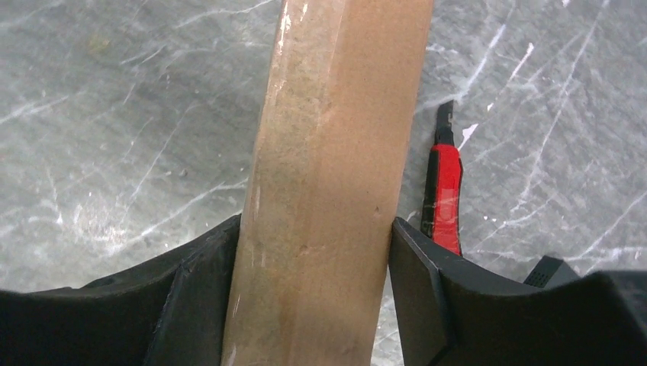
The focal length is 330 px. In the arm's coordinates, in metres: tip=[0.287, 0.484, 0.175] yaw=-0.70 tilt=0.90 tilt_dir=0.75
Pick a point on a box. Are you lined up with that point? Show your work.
Box: pixel (327, 152)
Where the gripper would land if it went straight down: (316, 222)
Error right in the picture ≈ 0.000 m
Error up in the picture ≈ 0.028 m
Picture right, in the arm's axes = (cos(yaw), sin(yaw)) = (cos(-0.70), sin(-0.70)) = (0.765, -0.644)
Picture up, in the arm's axes = (-sin(yaw), cos(yaw)) = (0.644, 0.765)
Move = error right * picture right + error up * picture up = 0.000 * (0.765, -0.644) + 0.028 * (0.644, 0.765) = (0.018, 0.021) m
New position = tip + move = (0.287, 0.484) + (0.018, 0.021) = (0.305, 0.505) m
Distance to move = sqrt(0.018^2 + 0.021^2) = 0.028 m
Lined up (within 0.02 m)? 0.028 >= 0.02, so no
